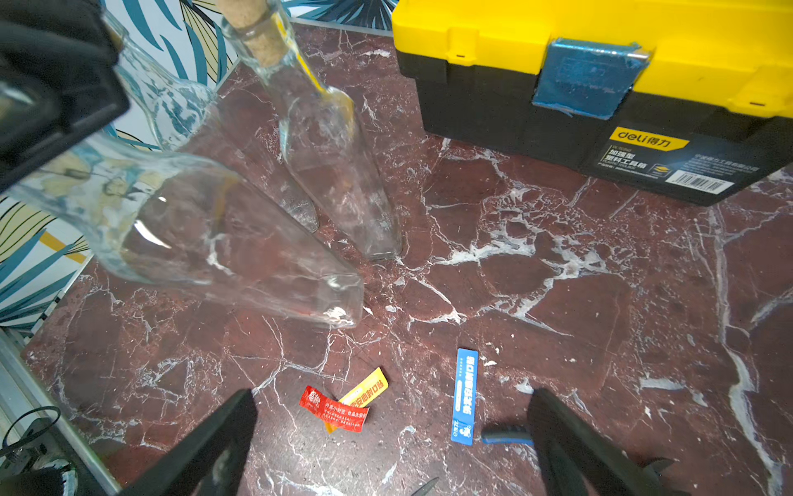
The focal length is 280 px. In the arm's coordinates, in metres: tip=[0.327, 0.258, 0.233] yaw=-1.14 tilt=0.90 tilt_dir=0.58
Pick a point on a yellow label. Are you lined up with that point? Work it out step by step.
Yellow label: at (369, 389)
Going straight down, the gripper lands at: (429, 388)
Offset right in the picture ≈ -0.065 m
Offset up in the picture ≈ -0.001 m
Picture right, in the arm's axes = (cos(yaw), sin(yaw)) = (cos(-1.14), sin(-1.14)) = (0.418, -0.909)
Picture up, in the arm's axes = (-sin(yaw), cos(yaw)) = (0.909, 0.418)
Move = offset right * picture right + offset up * picture up = -0.065 * (0.418, -0.909) + (-0.001) * (0.909, 0.418) = (-0.028, 0.059) m
Goal = tip + move = (0.327, 0.258) + (-0.028, 0.059) = (0.299, 0.317) m
Distance to move = sqrt((-0.028)^2 + 0.059^2) = 0.065 m
Lined up (within 0.02 m)? 0.065 >= 0.02, so no
